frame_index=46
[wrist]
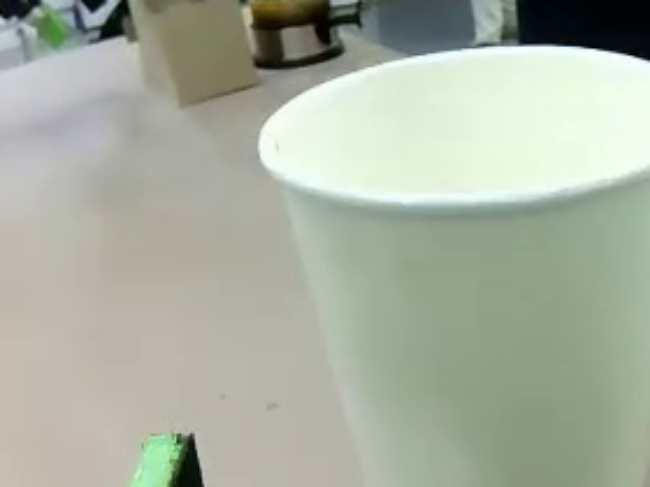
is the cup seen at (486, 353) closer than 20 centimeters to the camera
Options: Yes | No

Yes

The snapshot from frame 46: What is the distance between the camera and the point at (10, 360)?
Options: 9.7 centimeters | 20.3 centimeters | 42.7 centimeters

42.7 centimeters

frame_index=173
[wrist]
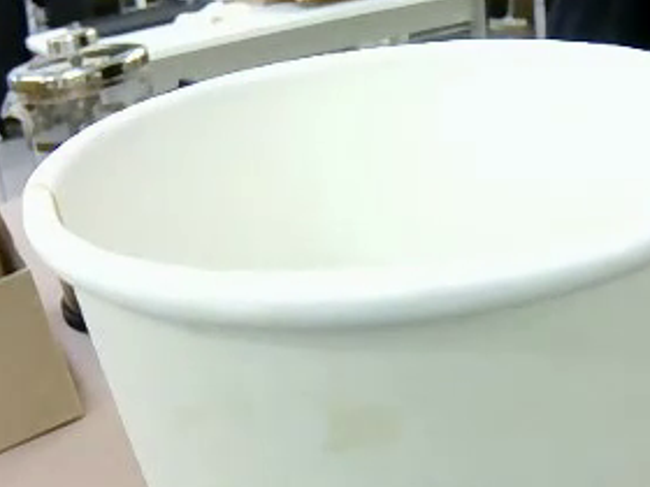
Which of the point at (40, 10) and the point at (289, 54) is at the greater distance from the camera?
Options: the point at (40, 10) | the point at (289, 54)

the point at (40, 10)

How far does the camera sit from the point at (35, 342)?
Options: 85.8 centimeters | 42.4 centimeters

42.4 centimeters

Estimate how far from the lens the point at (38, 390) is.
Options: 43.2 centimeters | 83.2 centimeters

43.2 centimeters

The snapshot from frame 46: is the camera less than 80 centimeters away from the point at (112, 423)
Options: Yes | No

Yes

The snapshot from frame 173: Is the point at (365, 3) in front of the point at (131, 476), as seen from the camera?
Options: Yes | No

No

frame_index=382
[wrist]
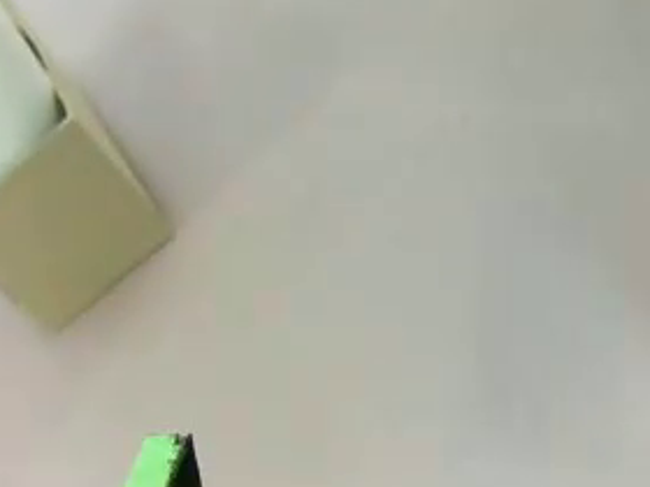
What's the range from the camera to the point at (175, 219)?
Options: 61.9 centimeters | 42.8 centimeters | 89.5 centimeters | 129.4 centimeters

42.8 centimeters

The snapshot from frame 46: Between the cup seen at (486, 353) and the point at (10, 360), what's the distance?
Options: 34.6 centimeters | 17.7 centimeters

34.6 centimeters

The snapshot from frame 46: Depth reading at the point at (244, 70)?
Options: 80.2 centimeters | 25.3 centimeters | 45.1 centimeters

80.2 centimeters

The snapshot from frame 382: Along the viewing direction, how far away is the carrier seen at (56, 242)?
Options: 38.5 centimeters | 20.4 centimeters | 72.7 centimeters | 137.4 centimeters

38.5 centimeters

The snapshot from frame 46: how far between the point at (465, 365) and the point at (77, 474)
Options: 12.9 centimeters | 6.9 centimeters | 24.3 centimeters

24.3 centimeters

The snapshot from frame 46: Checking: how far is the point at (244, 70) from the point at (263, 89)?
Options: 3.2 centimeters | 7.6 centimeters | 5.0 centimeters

3.2 centimeters

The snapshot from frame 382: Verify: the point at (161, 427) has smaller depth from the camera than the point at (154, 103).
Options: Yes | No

Yes

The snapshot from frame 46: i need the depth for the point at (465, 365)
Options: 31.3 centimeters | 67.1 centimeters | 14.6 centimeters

14.6 centimeters

